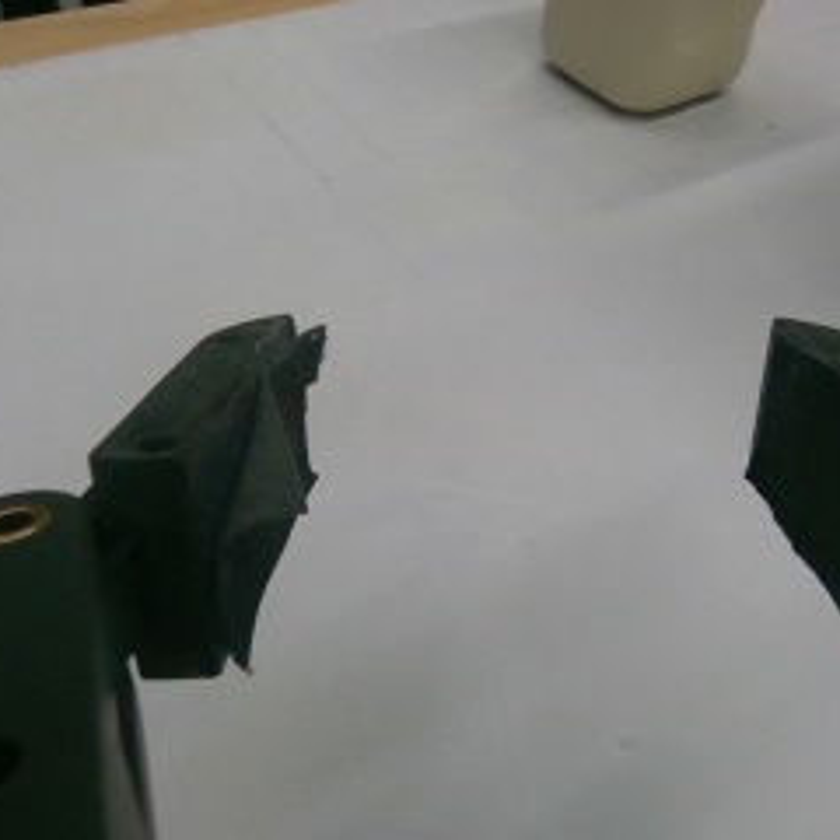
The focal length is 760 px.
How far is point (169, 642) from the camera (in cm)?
7.9
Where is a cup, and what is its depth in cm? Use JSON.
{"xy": [652, 47], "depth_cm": 32.2}
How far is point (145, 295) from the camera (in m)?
0.25
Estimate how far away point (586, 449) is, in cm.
22.4
